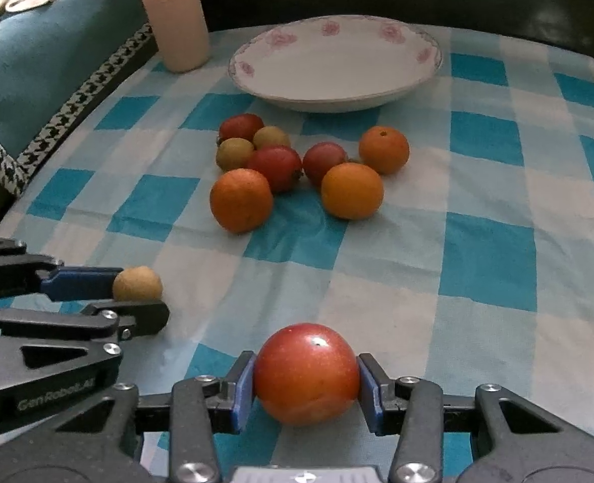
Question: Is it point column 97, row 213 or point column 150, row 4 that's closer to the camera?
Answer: Point column 97, row 213

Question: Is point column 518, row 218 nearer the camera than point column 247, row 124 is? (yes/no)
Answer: Yes

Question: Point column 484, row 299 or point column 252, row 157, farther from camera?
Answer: Point column 252, row 157

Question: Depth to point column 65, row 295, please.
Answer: 16.4 cm

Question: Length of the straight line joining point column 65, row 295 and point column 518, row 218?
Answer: 24.8 cm

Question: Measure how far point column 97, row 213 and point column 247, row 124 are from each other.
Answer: 12.5 cm

